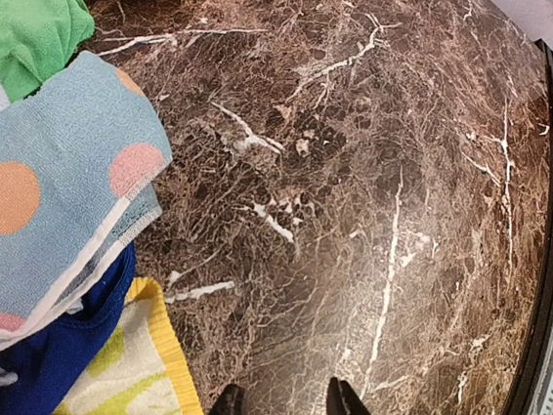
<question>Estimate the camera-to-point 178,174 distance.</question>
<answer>9.4 in</answer>
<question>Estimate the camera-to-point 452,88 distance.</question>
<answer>14.2 in</answer>
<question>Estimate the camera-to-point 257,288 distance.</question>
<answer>9.1 in</answer>
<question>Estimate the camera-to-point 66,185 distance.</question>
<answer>6.5 in</answer>
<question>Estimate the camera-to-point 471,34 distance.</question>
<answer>16.8 in</answer>
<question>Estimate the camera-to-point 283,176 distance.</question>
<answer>10.3 in</answer>
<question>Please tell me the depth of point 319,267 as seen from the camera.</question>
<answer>9.8 in</answer>
